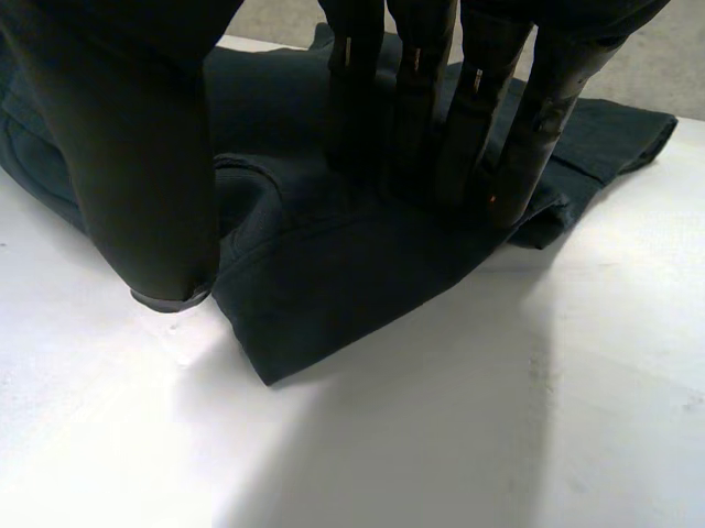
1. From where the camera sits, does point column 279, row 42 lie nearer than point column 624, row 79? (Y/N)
N.
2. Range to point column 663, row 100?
It's 544 mm away.
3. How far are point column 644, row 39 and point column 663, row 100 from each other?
Roughly 80 mm in a straight line.
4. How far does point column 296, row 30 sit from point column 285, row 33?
approx 23 mm
